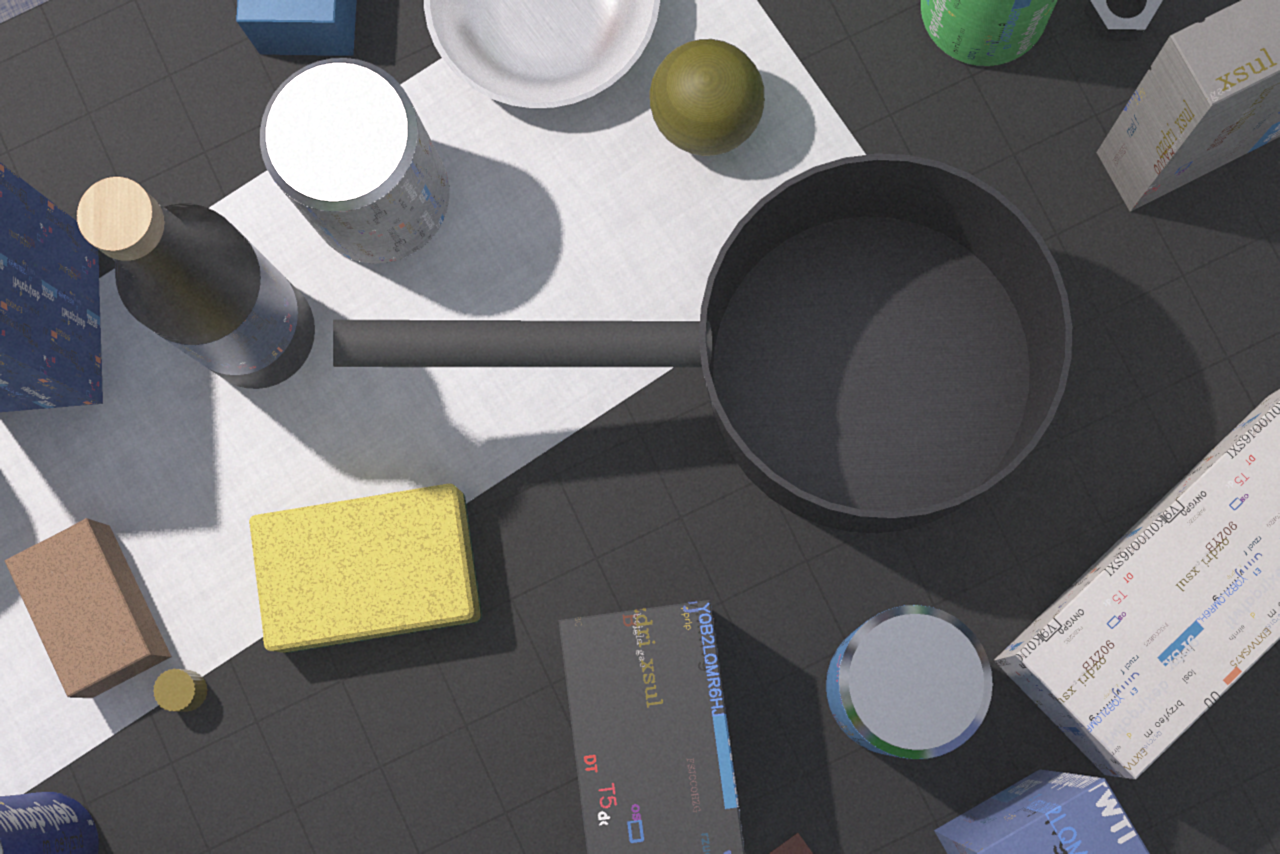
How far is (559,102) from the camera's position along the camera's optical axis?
0.969m

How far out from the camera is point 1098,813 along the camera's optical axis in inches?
30.24

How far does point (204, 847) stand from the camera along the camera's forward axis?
94.9 centimetres

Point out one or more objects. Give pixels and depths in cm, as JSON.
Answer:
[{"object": "pot", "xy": [833, 342], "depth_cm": 96.8}, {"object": "sponge", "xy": [365, 568], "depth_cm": 93.1}]

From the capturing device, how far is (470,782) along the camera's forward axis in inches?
37.31

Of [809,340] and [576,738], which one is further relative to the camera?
[809,340]

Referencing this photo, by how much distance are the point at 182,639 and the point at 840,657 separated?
0.340m

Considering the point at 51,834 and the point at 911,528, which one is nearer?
the point at 51,834

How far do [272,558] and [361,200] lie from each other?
0.601ft

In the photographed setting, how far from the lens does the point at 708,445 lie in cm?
96.8

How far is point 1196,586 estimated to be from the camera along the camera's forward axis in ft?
2.859

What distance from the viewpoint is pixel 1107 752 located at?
34.20 inches

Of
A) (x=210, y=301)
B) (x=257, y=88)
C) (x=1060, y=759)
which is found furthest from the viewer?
(x=257, y=88)

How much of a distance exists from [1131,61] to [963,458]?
8.90 inches

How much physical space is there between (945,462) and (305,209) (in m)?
0.337

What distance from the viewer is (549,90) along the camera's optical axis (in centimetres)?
98.9

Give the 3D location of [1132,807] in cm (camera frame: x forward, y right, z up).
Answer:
(93.0, 23.9, -18.5)

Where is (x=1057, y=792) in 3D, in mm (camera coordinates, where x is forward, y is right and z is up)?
(812, 177, -155)
